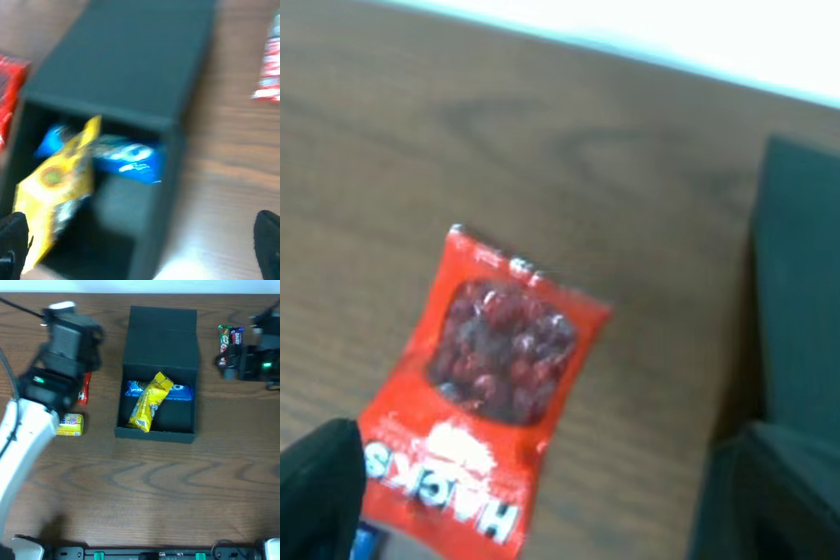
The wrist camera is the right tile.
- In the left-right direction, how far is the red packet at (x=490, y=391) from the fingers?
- left by 3.0 cm
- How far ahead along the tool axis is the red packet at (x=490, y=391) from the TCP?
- 17.2 cm
